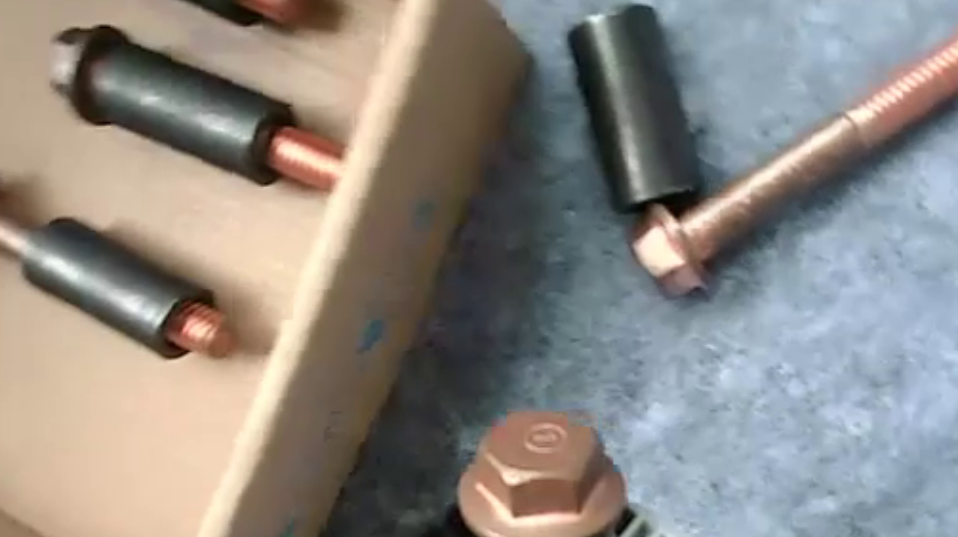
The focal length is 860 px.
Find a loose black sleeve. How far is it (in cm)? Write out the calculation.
Position in the image: (635, 105)
Edges: (607, 13), (661, 202)
Apparent size = √((661 - 607)² + (202 - 13)²) = 197 px
Actual size ≈ 3.5 cm
Depth = focal length · actual size / apparent size = 860 · 3.5 / 197 = 15.3 cm
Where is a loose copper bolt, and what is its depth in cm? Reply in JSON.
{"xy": [825, 141], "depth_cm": 15.7}
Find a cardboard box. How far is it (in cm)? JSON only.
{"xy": [368, 305], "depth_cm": 15.1}
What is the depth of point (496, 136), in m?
0.175
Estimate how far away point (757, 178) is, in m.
0.160
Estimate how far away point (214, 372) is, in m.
0.193
